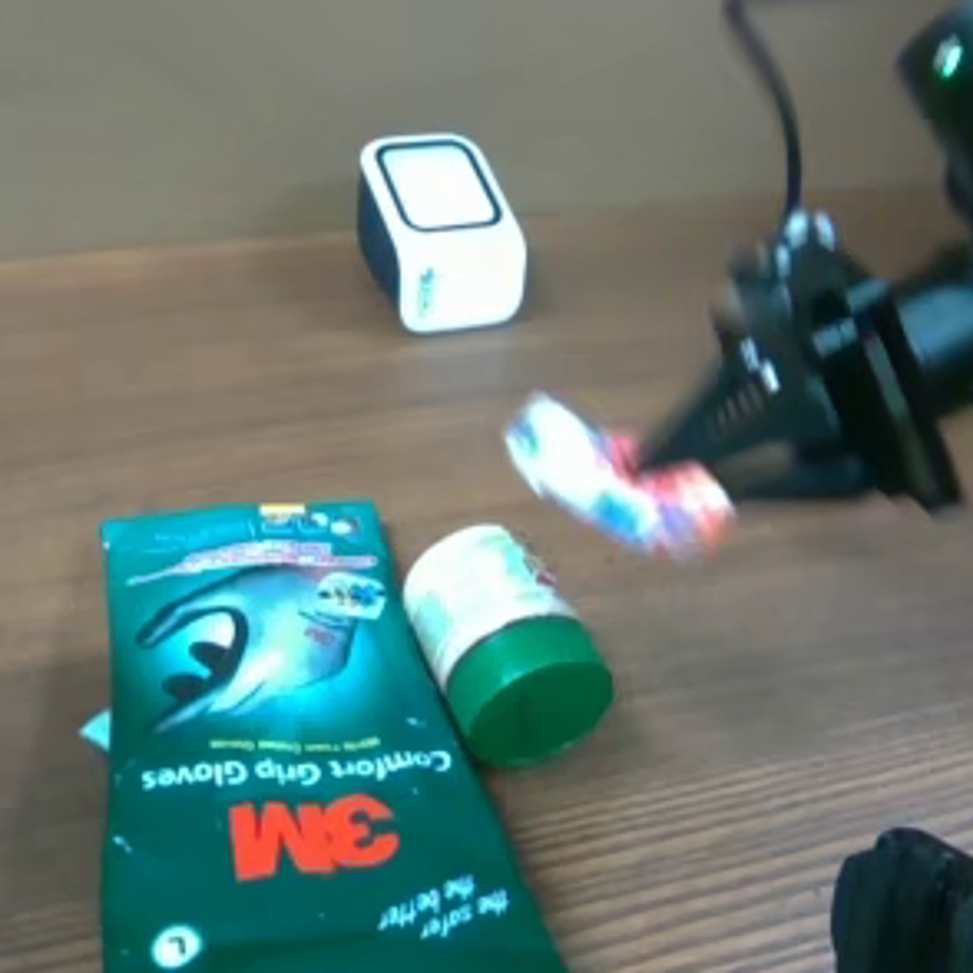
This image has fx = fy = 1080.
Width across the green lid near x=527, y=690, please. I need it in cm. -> Around 6.2 cm across.
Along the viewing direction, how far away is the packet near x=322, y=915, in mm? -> Depth: 340 mm.
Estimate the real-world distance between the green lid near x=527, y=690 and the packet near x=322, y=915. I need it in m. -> Around 0.126 m, point to point.
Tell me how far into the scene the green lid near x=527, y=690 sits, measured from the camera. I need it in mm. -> Close to 421 mm.
